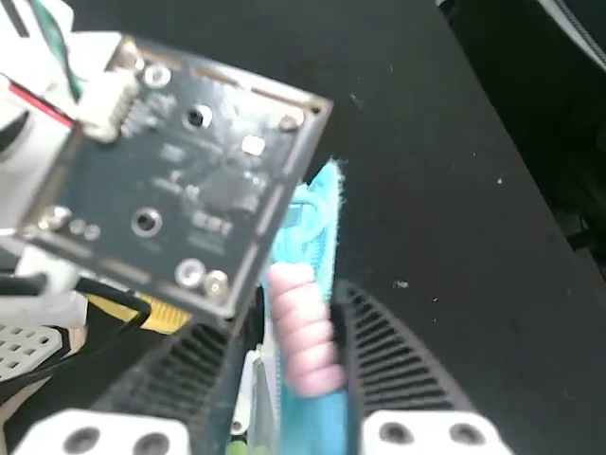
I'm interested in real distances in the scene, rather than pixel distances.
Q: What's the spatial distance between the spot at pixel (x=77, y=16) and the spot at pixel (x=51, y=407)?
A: 323 millimeters
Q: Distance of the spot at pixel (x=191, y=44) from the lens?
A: 412 millimeters
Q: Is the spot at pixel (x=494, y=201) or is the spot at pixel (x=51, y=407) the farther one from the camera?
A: the spot at pixel (x=494, y=201)
